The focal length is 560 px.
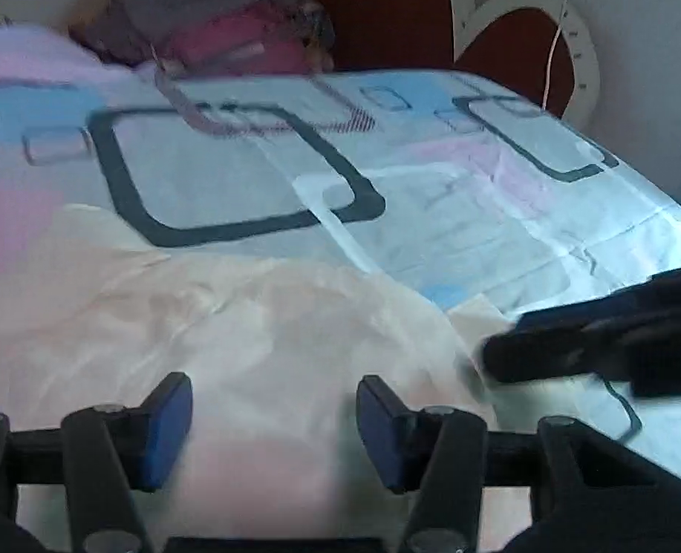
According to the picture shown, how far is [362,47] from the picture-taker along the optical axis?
159.6 centimetres

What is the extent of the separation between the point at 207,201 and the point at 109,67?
1.586 ft

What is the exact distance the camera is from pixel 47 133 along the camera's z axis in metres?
0.484

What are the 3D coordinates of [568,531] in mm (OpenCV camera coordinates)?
(30, 33, 63)

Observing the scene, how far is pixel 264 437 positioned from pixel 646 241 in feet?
2.198

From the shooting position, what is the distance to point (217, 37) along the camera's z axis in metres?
1.357

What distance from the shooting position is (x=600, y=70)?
1.126 meters

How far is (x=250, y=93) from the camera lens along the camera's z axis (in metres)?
0.687

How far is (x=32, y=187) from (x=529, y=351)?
15.98 inches

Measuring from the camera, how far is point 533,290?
0.489m

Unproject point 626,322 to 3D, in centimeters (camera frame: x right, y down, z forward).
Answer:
(8.4, 1.4, 14.8)

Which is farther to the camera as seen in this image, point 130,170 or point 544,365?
point 130,170

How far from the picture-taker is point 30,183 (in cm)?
41.4

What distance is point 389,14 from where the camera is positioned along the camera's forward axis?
4.888 ft

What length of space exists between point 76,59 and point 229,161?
0.441 meters

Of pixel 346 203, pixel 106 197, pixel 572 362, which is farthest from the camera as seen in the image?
pixel 346 203

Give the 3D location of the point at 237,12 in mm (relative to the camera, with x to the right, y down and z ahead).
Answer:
(-272, -725, 1389)

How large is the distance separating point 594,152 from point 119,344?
0.908 metres

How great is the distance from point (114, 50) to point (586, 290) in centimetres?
142.6

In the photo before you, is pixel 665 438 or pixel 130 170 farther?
pixel 130 170

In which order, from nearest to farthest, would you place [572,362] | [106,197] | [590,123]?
[572,362]
[106,197]
[590,123]

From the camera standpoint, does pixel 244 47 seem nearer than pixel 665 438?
No

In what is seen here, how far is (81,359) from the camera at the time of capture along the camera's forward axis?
6.24 inches
